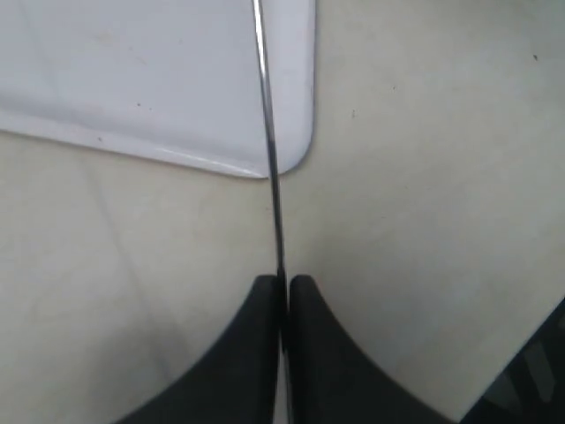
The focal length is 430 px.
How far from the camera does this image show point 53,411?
13.6 centimetres

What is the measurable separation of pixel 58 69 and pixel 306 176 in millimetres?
110

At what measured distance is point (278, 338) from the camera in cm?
9.4

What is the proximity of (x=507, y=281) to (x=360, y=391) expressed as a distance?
0.729 ft

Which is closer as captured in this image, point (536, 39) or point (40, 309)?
point (40, 309)

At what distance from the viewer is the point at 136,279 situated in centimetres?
15.9

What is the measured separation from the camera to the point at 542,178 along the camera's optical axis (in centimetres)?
30.2

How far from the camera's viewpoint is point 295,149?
20.3 centimetres

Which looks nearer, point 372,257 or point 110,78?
point 110,78

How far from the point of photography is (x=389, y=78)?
0.827ft

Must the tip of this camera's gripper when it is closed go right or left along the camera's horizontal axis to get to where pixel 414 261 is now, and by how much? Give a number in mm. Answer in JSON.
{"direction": "right", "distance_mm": 67}

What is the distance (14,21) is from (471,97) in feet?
0.83

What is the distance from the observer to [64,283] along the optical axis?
14.8cm

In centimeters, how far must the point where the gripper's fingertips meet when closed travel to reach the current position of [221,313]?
5.8

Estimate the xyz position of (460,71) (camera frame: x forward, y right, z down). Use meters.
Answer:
(0.286, 0.117, -0.079)

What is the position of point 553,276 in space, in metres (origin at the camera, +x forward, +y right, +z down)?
(0.279, 0.173, 0.053)

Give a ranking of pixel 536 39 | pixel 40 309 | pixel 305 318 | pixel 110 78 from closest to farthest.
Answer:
1. pixel 305 318
2. pixel 40 309
3. pixel 110 78
4. pixel 536 39

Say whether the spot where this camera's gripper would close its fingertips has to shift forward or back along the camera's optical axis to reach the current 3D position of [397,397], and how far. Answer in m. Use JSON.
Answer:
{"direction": "back", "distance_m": 0.054}

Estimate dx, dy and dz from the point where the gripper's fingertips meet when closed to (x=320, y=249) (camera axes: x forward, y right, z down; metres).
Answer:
(0.078, 0.017, -0.006)

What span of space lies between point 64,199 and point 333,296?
117 mm

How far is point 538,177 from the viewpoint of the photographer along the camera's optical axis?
0.30 metres

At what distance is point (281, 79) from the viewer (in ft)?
0.70

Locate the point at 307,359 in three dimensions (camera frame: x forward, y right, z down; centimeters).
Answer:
(7.8, 0.5, 3.0)

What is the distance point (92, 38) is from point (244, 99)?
0.219ft

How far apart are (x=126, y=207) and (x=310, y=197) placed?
81 millimetres

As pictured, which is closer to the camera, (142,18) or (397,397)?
(397,397)

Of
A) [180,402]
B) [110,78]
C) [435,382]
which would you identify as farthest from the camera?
[435,382]
